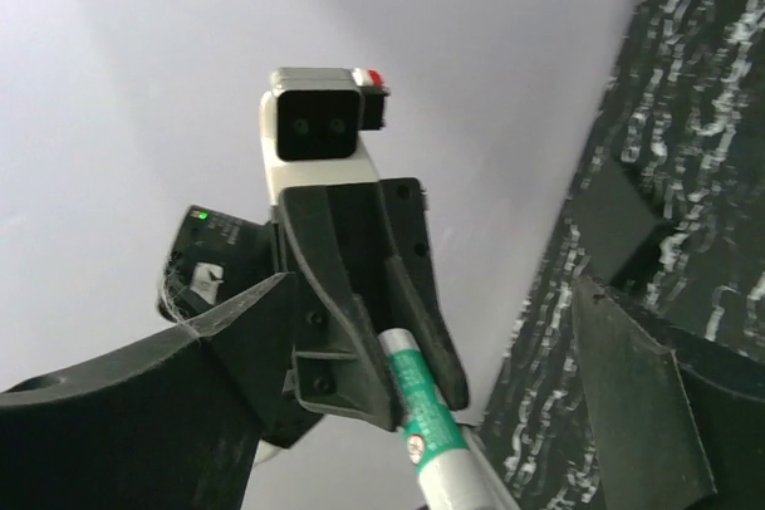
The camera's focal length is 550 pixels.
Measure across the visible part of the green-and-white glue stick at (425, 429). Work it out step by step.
Actual span ≈ 1.8 cm
Edge pixels: (405, 439), (452, 418)
Apparent span = sqrt((452 - 405)^2 + (439 - 418)^2) = 51 px
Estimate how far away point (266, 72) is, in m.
0.72
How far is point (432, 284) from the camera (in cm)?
24.2
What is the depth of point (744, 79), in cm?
57.1
